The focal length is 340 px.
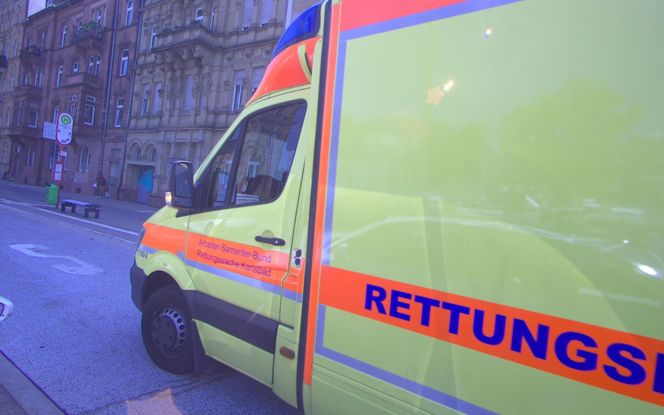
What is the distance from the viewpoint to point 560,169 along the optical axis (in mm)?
1062

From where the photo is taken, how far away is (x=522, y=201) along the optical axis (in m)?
1.13

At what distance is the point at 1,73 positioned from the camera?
3835cm

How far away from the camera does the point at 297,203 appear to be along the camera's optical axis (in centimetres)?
202

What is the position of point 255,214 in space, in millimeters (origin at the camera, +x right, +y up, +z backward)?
(-512, 16, -2225)

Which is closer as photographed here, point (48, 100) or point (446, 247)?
point (446, 247)

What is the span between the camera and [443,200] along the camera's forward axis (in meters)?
1.25

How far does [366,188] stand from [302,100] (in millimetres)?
705

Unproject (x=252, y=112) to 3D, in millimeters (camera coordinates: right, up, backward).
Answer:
(-560, 694, -2359)

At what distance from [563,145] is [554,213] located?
0.81 feet

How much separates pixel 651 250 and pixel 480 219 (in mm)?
538

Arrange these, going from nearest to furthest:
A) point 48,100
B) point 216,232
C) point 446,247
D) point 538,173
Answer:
point 538,173 → point 446,247 → point 216,232 → point 48,100

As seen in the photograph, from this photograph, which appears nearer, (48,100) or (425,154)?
(425,154)

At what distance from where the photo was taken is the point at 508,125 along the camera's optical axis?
1.17m

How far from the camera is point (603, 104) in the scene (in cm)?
104

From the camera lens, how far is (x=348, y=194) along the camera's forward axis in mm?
1612

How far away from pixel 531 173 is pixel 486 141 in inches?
7.0

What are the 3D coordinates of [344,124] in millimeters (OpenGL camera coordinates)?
(60, 460, -1770)

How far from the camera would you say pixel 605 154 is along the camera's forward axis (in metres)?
1.04

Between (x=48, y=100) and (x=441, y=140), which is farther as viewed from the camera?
(x=48, y=100)

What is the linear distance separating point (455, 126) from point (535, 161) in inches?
13.6

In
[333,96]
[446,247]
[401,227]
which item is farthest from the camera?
[333,96]

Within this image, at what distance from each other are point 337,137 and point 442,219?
2.17ft
